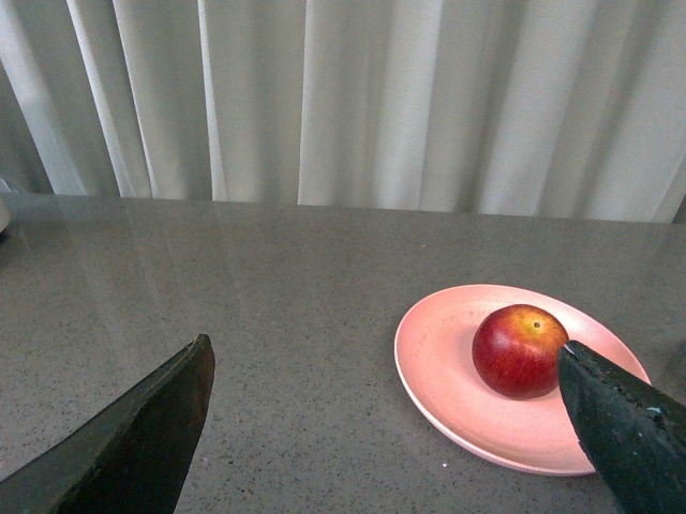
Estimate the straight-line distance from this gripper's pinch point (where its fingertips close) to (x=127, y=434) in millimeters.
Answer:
55

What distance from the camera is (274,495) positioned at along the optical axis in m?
0.309

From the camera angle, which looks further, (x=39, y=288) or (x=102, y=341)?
(x=39, y=288)

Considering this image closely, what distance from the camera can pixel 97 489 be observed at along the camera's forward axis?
0.061 meters

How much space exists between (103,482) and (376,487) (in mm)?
291

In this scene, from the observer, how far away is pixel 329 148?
0.689 metres

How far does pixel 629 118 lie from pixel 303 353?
599 mm

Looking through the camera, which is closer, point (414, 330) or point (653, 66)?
point (414, 330)

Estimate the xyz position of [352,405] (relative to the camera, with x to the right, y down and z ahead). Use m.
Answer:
(0.009, 0.126, 0.379)

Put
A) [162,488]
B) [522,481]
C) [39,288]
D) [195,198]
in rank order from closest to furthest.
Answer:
[162,488] → [522,481] → [39,288] → [195,198]

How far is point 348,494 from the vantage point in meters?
0.310

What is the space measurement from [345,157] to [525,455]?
0.522 meters

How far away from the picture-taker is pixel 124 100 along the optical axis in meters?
0.670

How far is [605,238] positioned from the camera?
653 mm

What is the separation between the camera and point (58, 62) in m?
0.661

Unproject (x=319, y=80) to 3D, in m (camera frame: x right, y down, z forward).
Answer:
(-0.032, -0.265, 0.619)

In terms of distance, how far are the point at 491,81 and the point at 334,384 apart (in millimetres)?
504

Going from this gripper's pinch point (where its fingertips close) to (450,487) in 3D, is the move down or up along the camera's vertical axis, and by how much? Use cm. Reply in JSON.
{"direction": "down", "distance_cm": 14.5}

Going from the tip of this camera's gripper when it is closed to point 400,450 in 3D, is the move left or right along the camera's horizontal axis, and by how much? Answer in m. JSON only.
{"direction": "right", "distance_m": 0.038}

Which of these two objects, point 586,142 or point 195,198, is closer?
point 586,142

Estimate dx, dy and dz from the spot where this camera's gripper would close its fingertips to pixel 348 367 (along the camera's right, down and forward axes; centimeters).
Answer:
(-0.2, 8.0, 31.6)

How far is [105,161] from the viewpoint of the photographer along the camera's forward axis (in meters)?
0.773

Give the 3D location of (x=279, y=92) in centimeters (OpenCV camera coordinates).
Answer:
(-9.9, -26.8, 66.7)

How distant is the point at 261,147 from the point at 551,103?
1.479 ft

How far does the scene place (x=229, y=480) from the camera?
12.57 inches

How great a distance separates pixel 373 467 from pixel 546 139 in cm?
55.4

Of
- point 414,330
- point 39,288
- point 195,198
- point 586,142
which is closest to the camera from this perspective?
point 414,330
